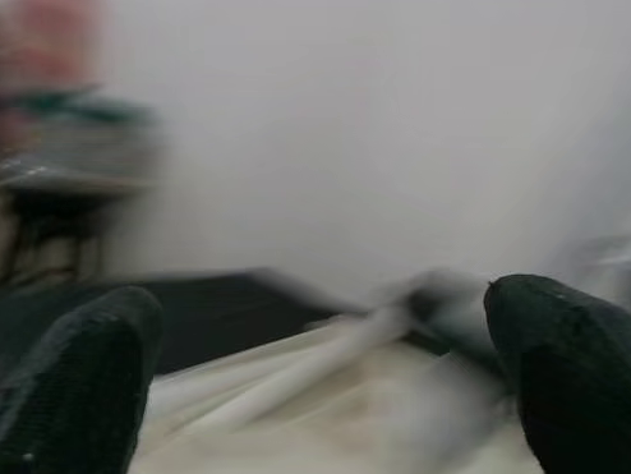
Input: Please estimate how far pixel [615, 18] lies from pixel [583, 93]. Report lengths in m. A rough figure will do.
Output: roughly 0.12 meters
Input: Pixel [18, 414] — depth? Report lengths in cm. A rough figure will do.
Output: Pixel [18, 414] sits about 6 centimeters away.
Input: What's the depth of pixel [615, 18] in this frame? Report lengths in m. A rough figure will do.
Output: Pixel [615, 18] sits about 0.85 meters away.
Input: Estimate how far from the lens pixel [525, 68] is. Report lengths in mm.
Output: It's 887 millimeters away.
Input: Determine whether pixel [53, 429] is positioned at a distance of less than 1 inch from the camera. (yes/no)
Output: No
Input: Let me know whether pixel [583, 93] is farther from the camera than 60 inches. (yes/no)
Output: No
